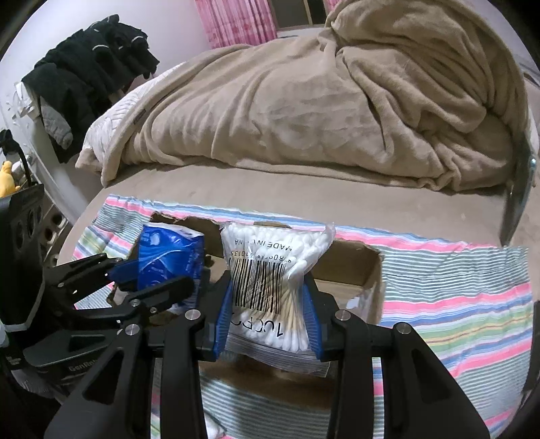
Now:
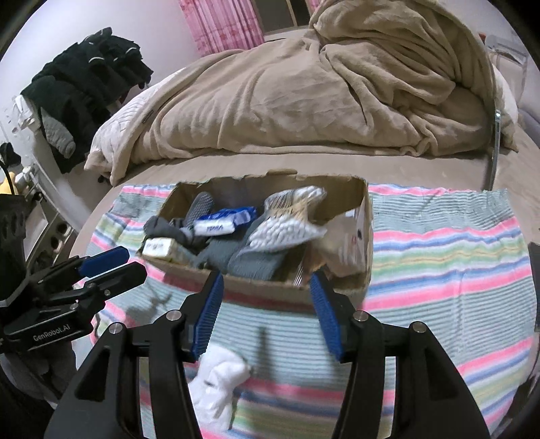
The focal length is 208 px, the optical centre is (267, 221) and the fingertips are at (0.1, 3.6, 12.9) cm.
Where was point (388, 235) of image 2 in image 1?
[396, 307]
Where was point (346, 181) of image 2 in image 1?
[355, 249]
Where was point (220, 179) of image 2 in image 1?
[197, 219]
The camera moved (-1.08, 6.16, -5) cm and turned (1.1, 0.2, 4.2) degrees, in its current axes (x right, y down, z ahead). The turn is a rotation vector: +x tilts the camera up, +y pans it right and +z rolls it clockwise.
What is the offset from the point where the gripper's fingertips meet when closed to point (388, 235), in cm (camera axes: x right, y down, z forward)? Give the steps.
In image 1: (396, 307)
Lens distortion: too large to triangulate
Depth by eye ≈ 21.6 cm
Right of the camera ≈ 14.4 cm
Down from the camera ≈ 1.6 cm
From the fingertips = (right, down, depth) - fingertips = (14.4, 1.6, 21.6) - (0.1, 3.6, 12.9) = (14.3, -2.0, 8.7) cm
If I closed now, would that point be between the fingertips? no
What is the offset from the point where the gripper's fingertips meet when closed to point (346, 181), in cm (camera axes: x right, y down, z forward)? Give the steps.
In image 1: (355, 249)
Lens distortion: small
Without the rotation = (355, 249) rotated by (-1.1, -0.2, -4.2) degrees = (356, 247)
Shift in y = 247 - 181 = 66 px
Pixels from centre = 247 - 221 = 26 px
Depth = (focal length × move down - pixels from centre × move ahead) / shift = (208 × 6.16 - 26 × (-5)) / 66 = (1281.28 - (-130)) / 66 = 1411.28 / 66 = 21.4 cm
Right of the camera ≈ 8.7 cm
Down from the camera ≈ -4.4 cm
From the fingertips = (right, down, depth) - fingertips = (8.7, -4.4, 21.4) - (0.1, 3.6, 12.9) = (8.6, -8.0, 8.5) cm
If I closed now, would that point be between the fingertips? no
